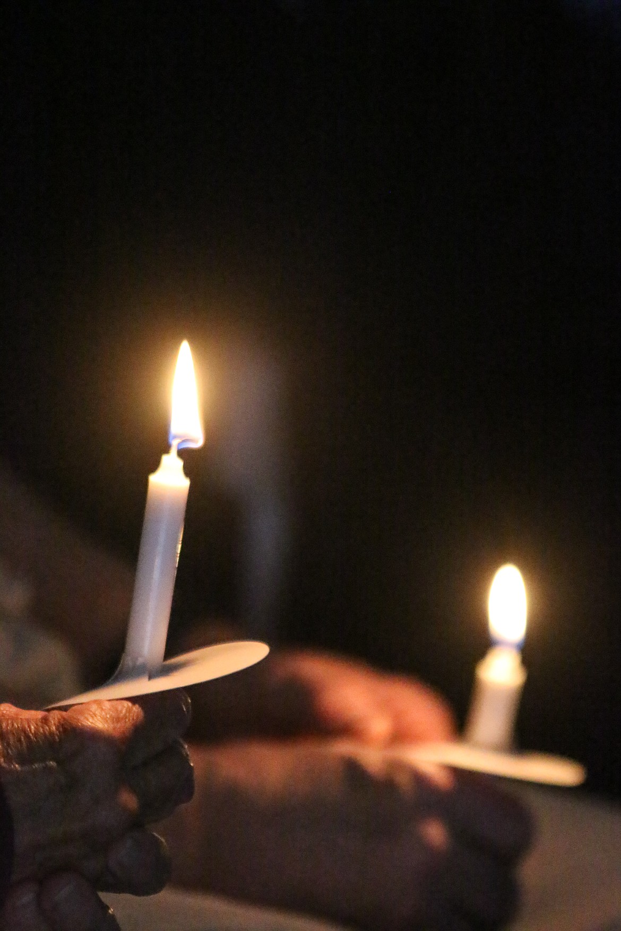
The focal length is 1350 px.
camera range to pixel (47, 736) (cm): 43
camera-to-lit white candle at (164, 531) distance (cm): 43
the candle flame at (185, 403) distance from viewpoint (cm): 48
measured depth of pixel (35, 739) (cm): 43
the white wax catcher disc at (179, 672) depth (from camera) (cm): 42
